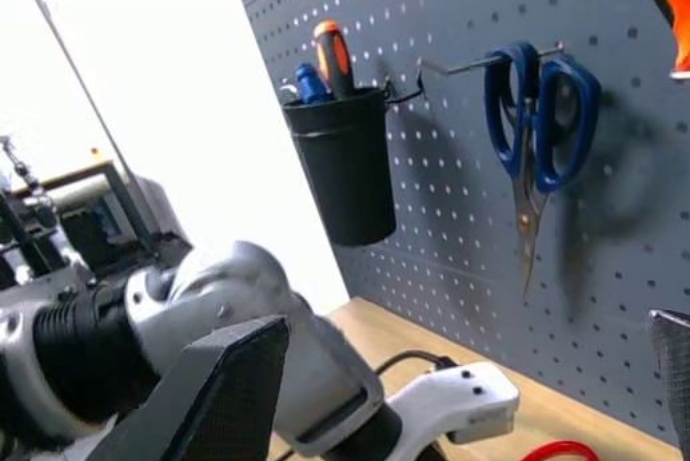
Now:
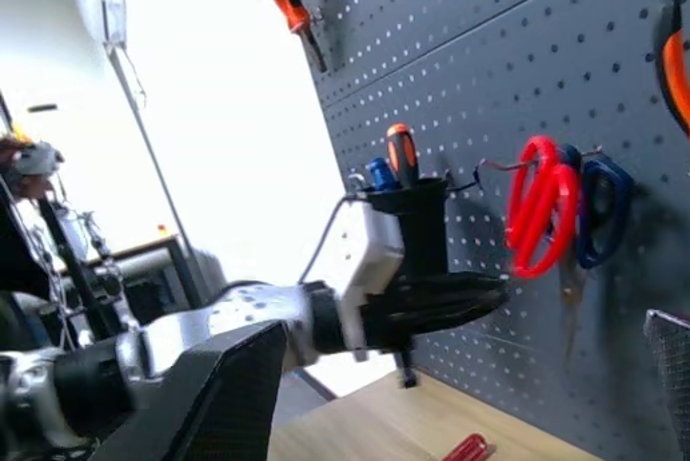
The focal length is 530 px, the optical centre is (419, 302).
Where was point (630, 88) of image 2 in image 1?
out of view
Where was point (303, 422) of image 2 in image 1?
hidden
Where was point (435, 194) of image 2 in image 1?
[373, 106]
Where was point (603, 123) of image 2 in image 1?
[566, 12]
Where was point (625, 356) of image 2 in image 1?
[587, 288]
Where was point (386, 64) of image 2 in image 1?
out of view
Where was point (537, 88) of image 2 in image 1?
out of view
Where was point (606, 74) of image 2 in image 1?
out of view
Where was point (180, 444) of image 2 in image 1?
on the gripper
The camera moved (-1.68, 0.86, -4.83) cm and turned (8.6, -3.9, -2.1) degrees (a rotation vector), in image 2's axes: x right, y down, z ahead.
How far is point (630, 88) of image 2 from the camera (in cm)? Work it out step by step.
Same point in image 1: out of view, so can't triangulate
Depth by eye ~ 31.9 cm
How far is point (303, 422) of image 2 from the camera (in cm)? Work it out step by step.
Same point in image 1: hidden, so can't triangulate
Depth by eye ~ 73.9 cm
